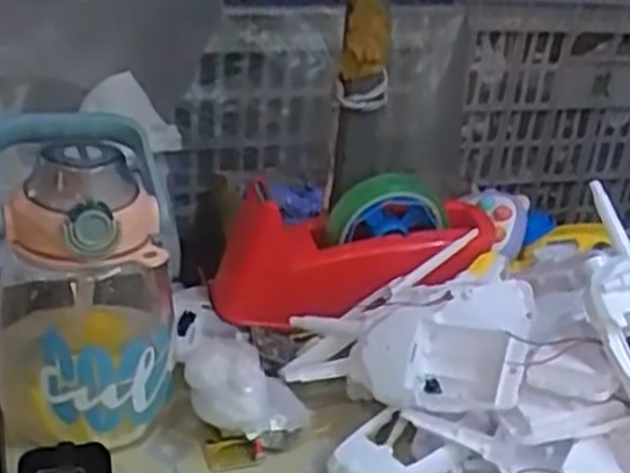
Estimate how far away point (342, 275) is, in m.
0.607
